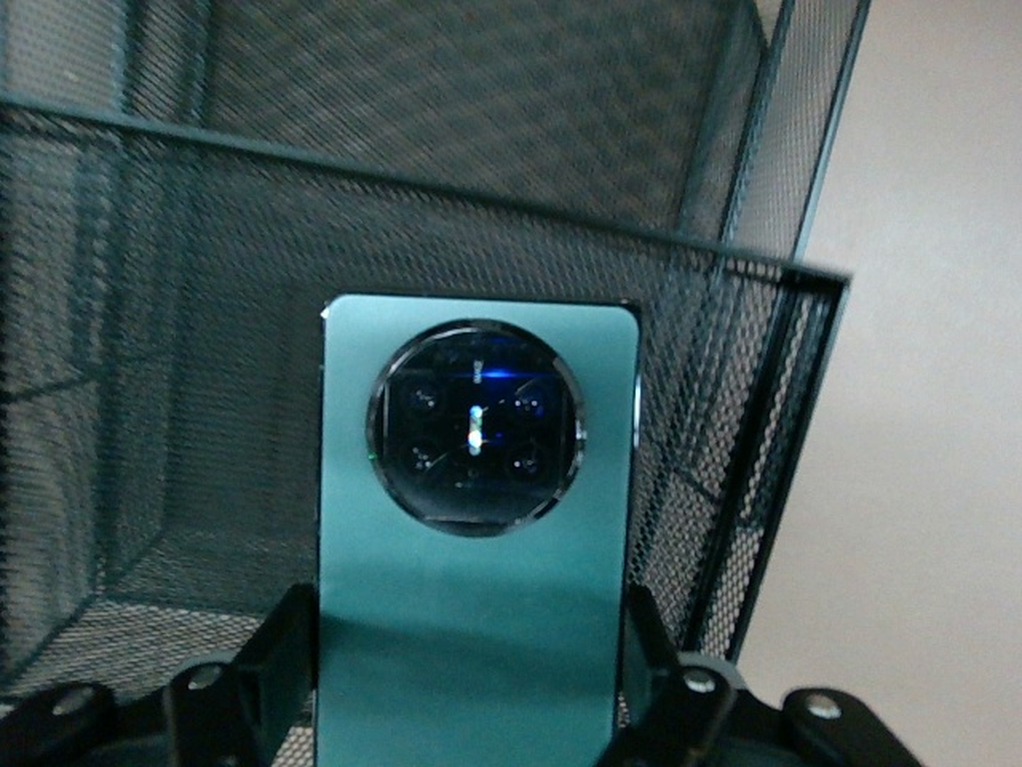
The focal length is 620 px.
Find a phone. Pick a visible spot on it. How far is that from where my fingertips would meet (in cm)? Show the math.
Where the fingertips would meet: at (474, 611), depth ≈ 16.4 cm
Phone: at (481, 416), depth ≈ 13.3 cm
Forward = object depth − fingertip depth = 13.3 − 16.4 = -3.1 cm
Right of the fingertips ≈ 0.4 cm
Down from the fingertips ≈ -5.3 cm
Straight-line distance = √(forward² + right² + down²) = √((-3.1)² + 0.4² + (-5.3)²) = 6.2 cm
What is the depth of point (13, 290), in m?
0.183
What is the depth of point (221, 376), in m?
0.305
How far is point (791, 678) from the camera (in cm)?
38.9
